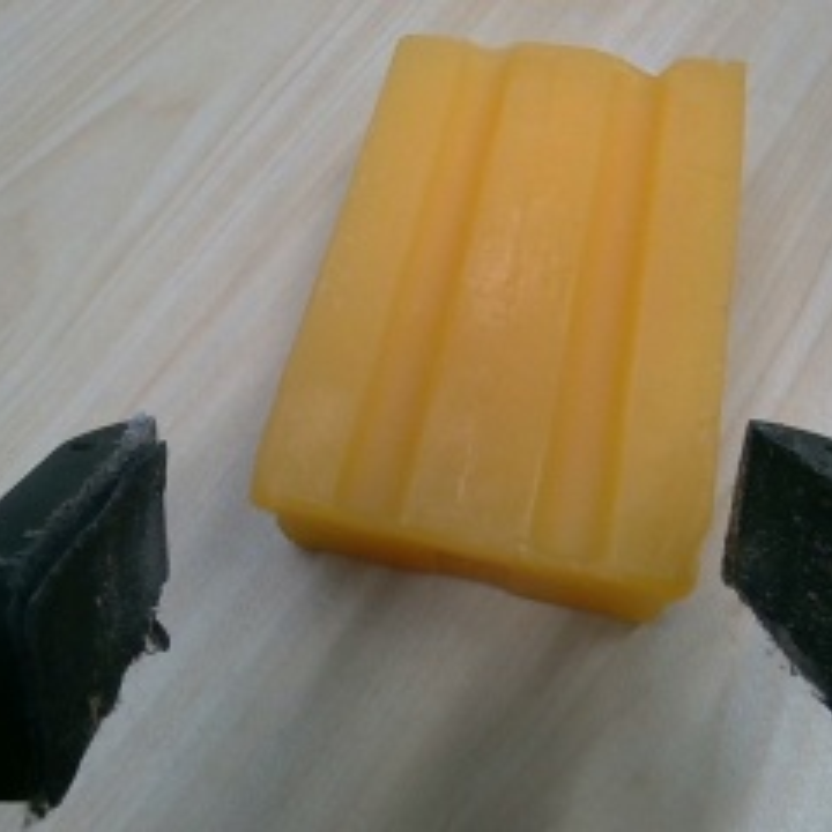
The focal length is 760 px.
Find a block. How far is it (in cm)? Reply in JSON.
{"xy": [490, 442], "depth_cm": 12.1}
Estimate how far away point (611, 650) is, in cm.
13.3
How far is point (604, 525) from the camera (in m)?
0.11
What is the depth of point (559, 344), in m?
0.13
